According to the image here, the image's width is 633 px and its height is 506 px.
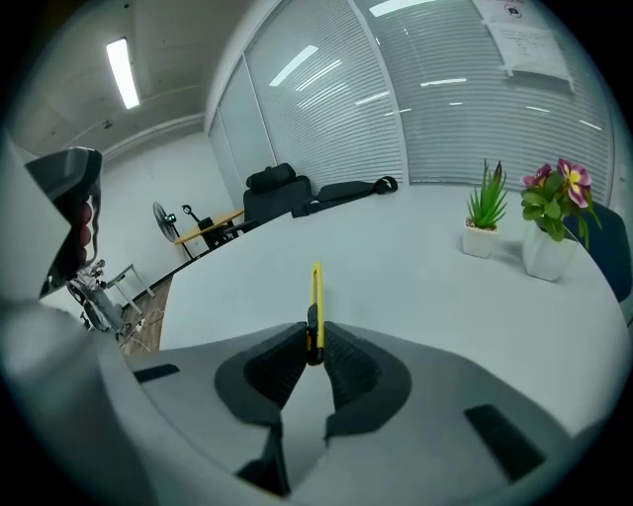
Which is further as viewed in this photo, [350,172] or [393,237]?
[350,172]

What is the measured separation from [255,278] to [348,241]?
0.205 metres

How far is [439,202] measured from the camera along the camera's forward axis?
1.202 ft

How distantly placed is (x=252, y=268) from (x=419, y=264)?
32.4 centimetres

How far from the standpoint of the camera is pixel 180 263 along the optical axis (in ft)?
7.934

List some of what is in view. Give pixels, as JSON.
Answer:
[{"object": "utility knife", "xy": [315, 301]}]

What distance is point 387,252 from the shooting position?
24.2 cm

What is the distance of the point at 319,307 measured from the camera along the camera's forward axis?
121 millimetres

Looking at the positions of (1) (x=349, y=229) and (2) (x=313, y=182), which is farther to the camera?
(2) (x=313, y=182)

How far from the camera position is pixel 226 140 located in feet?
5.535

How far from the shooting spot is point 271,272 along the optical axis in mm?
288

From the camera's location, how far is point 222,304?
0.237 metres

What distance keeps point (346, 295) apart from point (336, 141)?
2.993ft

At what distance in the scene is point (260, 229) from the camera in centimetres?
56.2

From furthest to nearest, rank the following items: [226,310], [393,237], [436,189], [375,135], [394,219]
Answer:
1. [375,135]
2. [436,189]
3. [394,219]
4. [393,237]
5. [226,310]

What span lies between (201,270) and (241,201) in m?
2.338

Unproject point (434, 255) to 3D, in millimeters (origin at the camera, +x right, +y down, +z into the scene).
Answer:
(185, 8, 198)

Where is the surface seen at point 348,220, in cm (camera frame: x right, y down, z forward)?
(9.0, -8.3, 40.9)
